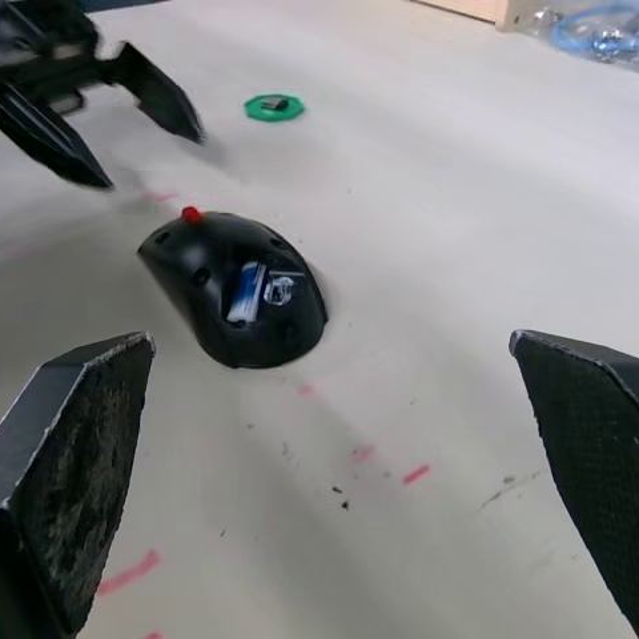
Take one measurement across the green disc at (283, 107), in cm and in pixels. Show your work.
Actual size ≈ 4.7 cm
Opposite edges: (245, 107), (304, 107)
Size in pixels = 304 - 245 = 59 px
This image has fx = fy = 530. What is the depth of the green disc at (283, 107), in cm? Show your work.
Depth = focal length · actual size / size in pixels = 530 · 4.7 / 59 = 42.2 cm
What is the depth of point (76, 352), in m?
0.081
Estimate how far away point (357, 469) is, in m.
0.185
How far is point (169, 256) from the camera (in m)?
0.238
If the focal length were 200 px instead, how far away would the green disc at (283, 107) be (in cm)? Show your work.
Depth = focal length · actual size / size in pixels = 200 · 4.7 / 59 = 15.9 cm
